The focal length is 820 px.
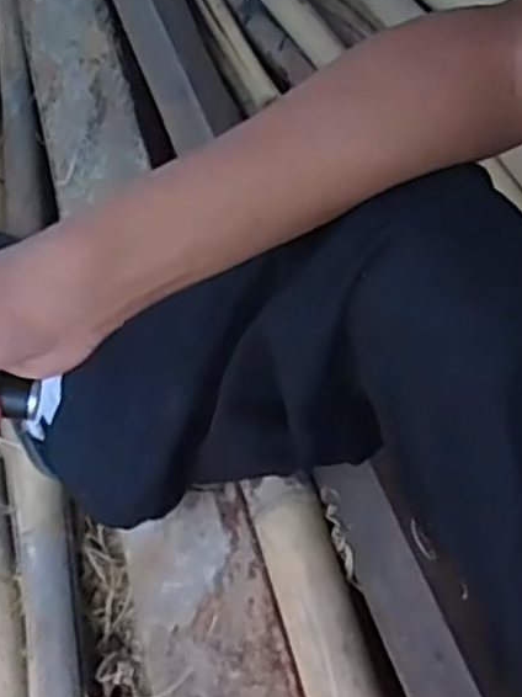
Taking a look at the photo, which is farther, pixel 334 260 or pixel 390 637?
pixel 390 637

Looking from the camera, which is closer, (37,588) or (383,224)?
(383,224)

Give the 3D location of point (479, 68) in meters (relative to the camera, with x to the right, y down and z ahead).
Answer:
(0.090, -0.116, 0.325)

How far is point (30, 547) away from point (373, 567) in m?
0.28

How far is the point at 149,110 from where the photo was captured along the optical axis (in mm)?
857

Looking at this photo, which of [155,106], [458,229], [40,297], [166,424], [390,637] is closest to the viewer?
[40,297]

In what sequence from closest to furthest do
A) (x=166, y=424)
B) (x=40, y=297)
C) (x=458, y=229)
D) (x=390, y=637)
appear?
1. (x=40, y=297)
2. (x=458, y=229)
3. (x=166, y=424)
4. (x=390, y=637)

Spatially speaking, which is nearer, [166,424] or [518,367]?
[518,367]

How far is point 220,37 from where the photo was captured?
1004 mm

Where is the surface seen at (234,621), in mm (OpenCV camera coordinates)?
(-18, 200, 628)

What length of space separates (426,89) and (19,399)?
214 millimetres

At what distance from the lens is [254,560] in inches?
24.95

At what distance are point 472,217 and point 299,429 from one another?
5.54 inches

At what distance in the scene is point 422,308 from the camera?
0.35m

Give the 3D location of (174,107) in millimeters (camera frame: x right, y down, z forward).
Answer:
(-90, -250, 839)

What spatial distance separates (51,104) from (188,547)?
54.6 cm

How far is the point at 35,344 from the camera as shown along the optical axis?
0.32 m

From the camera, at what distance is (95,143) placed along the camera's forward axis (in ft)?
2.87

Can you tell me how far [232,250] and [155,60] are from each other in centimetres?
59.8

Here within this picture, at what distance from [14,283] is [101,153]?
0.59m

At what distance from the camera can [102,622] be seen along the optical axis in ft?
2.31

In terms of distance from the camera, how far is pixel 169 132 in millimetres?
837

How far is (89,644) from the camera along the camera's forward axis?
692 mm
